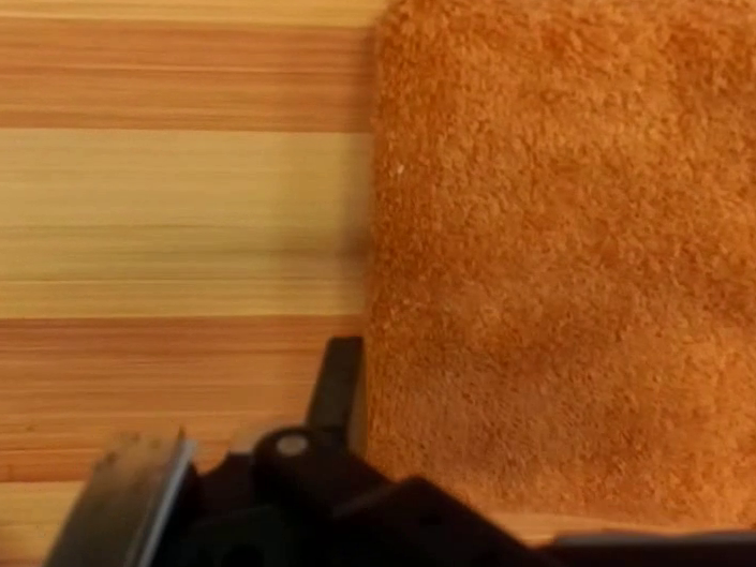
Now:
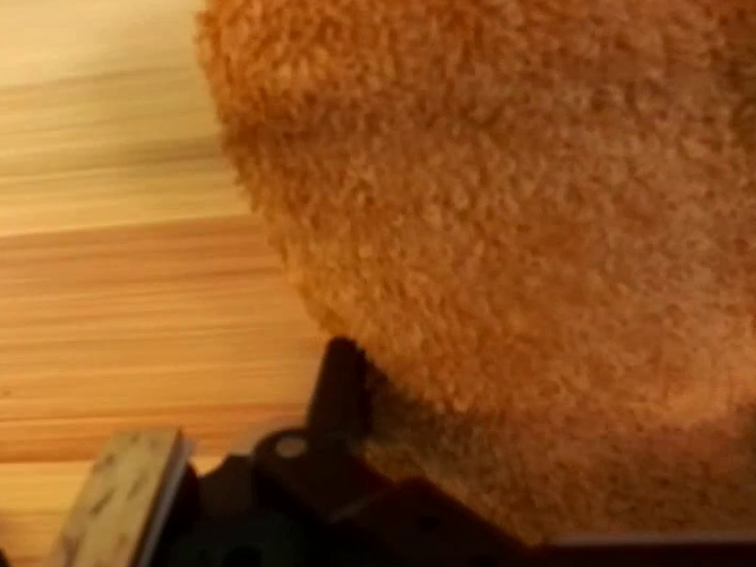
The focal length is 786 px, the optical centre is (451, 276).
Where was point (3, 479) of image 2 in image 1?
[6, 495]
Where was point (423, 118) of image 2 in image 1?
[376, 273]
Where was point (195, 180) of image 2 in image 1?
[219, 293]
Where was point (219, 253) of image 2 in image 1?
[224, 340]
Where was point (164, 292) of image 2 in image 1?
[179, 362]
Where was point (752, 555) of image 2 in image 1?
on the gripper
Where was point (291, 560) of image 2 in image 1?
on the gripper
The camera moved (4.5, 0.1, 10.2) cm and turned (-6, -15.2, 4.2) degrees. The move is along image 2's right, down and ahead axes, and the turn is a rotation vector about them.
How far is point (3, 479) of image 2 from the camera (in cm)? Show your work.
Match in image 1: (6, 495)
Lens distortion: small
Corrected for the turn = (6, 495) rotated by (6, 15.2, -4.2) degrees = (269, 412)
Disparity in x = 269 − 3 = 266 px
Pixels from centre = 269 − 451 = -182 px
Depth = (focal length × move right − pixels from centre × move ahead) ÷ disparity = (786 × 4.5 − (-182) × 10.2) ÷ 266 = (3537 − (-1856.4)) ÷ 266 = 5393.4 ÷ 266 = 20.3 cm
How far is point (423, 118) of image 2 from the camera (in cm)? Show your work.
Match in image 1: (376, 273)
Lens distortion: small
Corrected for the turn = (376, 273) rotated by (6, 15.2, -4.2) degrees = (583, 187)
Disparity in x = 583 − 423 = 160 px
Pixels from centre = 583 − 451 = 132 px
Depth = (focal length × move right − pixels from centre × move ahead) ÷ disparity = (786 × 4.5 − 132 × 10.2) ÷ 160 = (3537 − 1346.4) ÷ 160 = 2190.6 ÷ 160 = 13.7 cm
